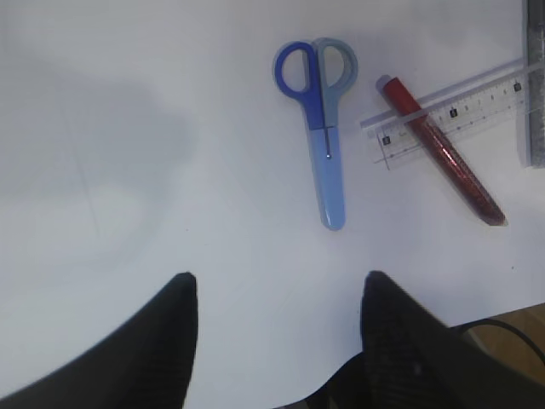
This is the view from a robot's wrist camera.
Forward distance along the gripper's axis, fingertips to the ruler at column 492, row 97 (cm)? Format: JSON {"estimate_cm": 18.8}
With 30 cm more along my pointing direction, would I still be short of the scissors? Format: JSON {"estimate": false}
Up-down offset from the TCP line to the scissors, per the wrist camera (cm)? Format: JSON Count up as positive. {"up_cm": 3.2}
Does the robot need to move its hand up or down, as its camera sees things, to point at the ruler at column 492, row 97? Format: JSON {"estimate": "up"}
Relative to the gripper, how far over to the left or right is the scissors (cm)? Format: JSON Count right as positive. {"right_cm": 2.6}
